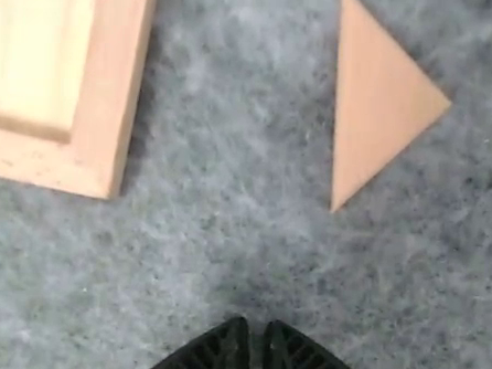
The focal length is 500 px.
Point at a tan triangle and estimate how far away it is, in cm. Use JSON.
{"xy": [378, 99], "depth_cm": 10.9}
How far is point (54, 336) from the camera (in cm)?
11.8
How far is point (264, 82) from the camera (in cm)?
11.6
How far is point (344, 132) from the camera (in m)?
0.11
